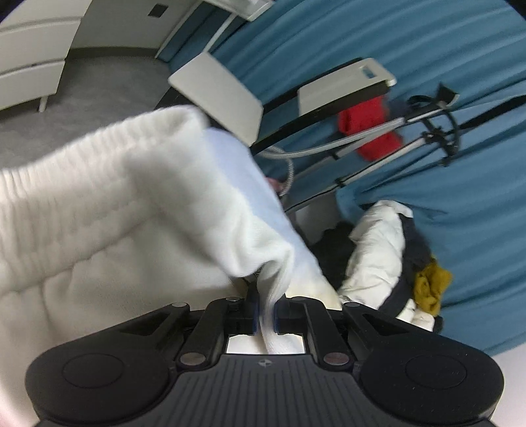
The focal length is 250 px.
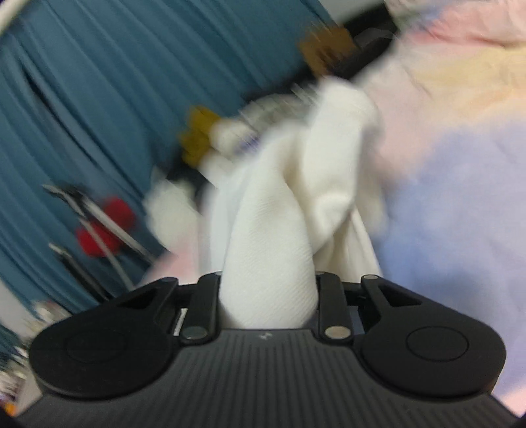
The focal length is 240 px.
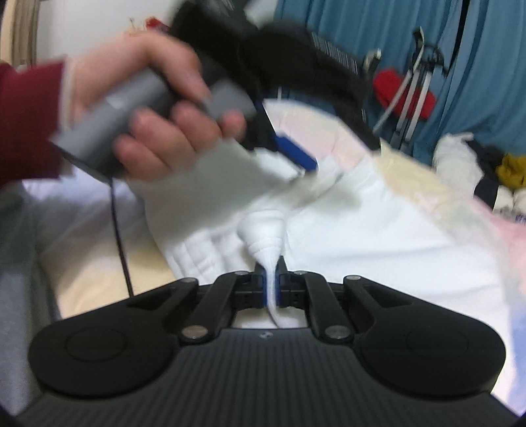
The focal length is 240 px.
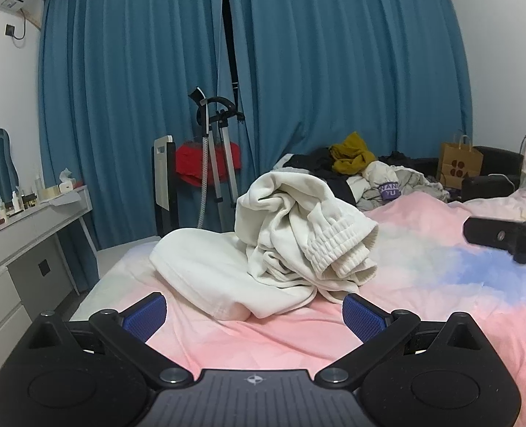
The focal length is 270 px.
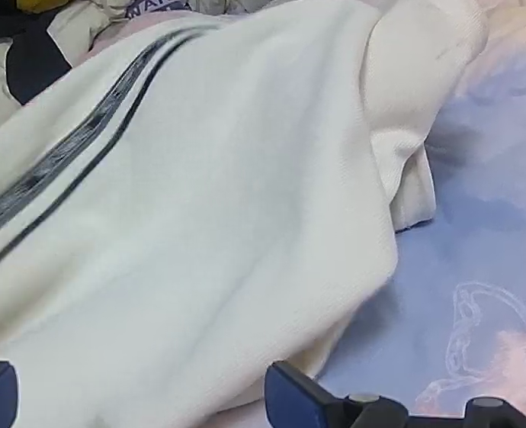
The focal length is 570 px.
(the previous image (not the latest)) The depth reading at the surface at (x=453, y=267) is 43.3 cm.
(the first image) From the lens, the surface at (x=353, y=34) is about 87.4 cm away.
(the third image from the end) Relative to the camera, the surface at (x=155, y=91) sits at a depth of 12.5 cm.
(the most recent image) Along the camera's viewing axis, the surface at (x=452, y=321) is 25.4 cm out.
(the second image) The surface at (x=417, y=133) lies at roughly 25.2 cm from the camera.
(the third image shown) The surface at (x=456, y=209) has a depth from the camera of 37.4 cm.
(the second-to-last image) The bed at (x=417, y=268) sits 45.4 cm from the camera.
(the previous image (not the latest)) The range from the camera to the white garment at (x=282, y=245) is 42.2 cm.
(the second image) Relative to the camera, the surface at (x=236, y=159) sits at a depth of 90.9 cm.
